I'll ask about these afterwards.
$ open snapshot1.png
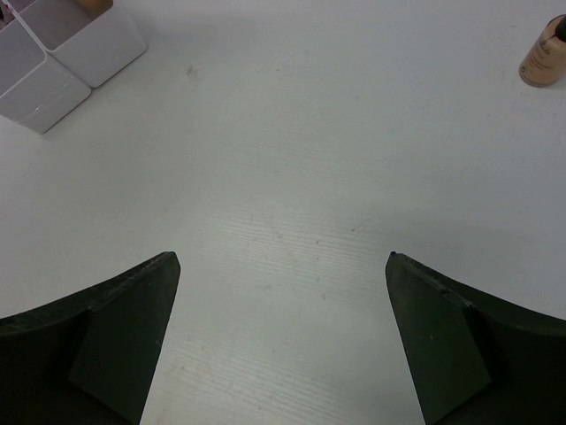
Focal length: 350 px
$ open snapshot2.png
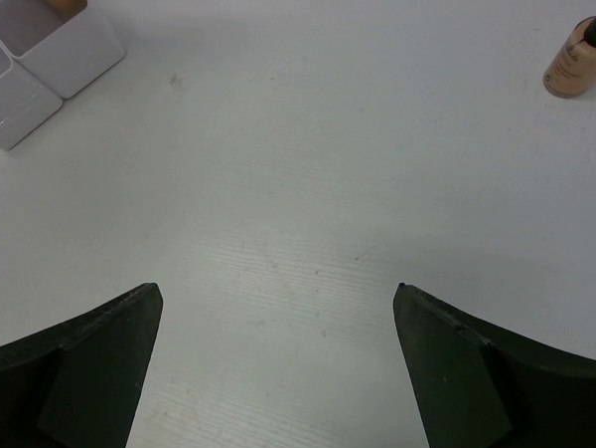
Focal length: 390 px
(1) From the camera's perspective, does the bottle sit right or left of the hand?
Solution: Right
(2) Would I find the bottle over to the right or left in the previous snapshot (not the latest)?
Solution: Right
